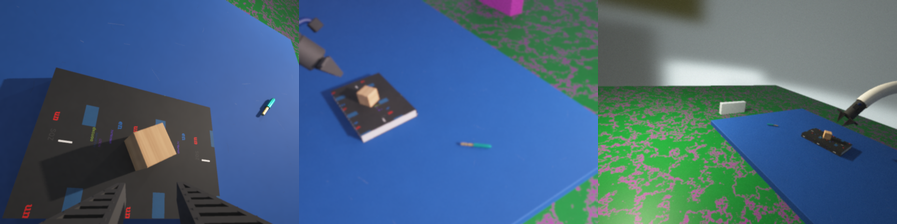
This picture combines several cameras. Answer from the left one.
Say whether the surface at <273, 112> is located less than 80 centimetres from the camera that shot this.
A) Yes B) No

A

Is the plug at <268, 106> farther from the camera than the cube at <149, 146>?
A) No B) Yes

B

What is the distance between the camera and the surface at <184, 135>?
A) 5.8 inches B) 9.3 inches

B

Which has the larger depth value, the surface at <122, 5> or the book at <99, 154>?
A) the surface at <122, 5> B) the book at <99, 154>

A

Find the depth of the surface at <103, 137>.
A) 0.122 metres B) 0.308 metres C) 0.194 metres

C

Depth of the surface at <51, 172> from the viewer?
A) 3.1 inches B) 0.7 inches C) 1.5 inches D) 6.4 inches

D

